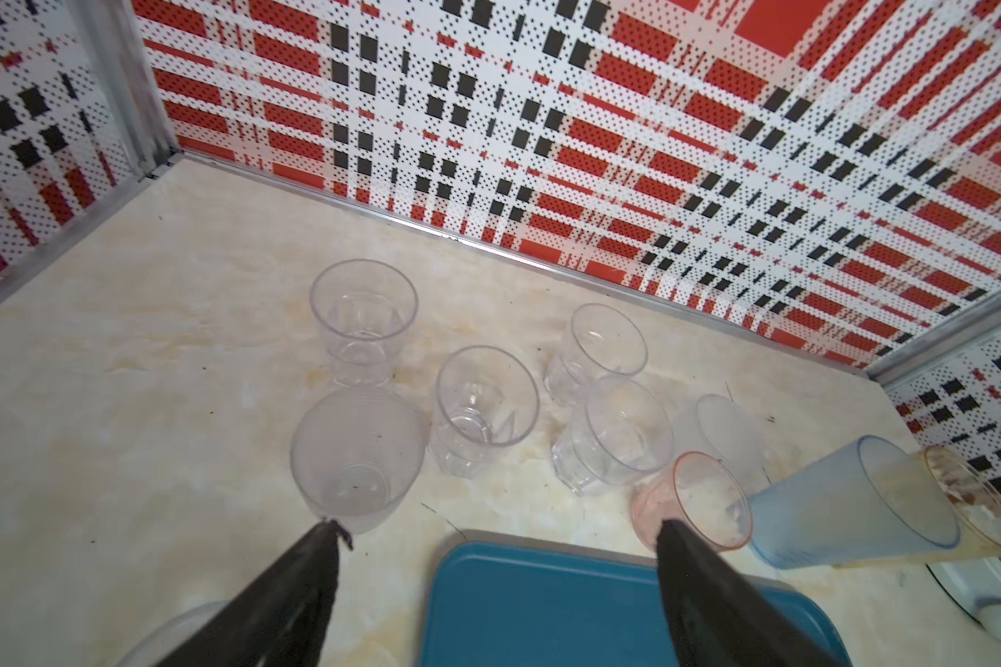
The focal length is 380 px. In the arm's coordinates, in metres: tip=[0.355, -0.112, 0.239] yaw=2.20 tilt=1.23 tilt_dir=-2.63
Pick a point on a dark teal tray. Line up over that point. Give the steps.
Dark teal tray: at (518, 605)
Where the gripper would land: (392, 640)
Error right in the image ≈ 0.091 m
Error up in the image ≈ 0.022 m
Image right, in the arm's axes = (cos(yaw), sin(yaw)) = (cos(2.20), sin(2.20)) = (-0.589, 0.808)
Image up, in the arm's axes = (-sin(yaw), cos(yaw)) = (-0.808, -0.589)
Move = error right × image right + error up × image up = 0.091 × (-0.589, 0.808) + 0.022 × (-0.808, -0.589) = (-0.071, 0.061) m
Goal = tip + move = (0.355, -0.112) + (-0.071, 0.061) = (0.284, -0.051) m
Distance to move = √((-0.071)² + 0.061²) = 0.094 m
Lined up before moving (within 0.02 m)? 0.094 ≥ 0.02, so no
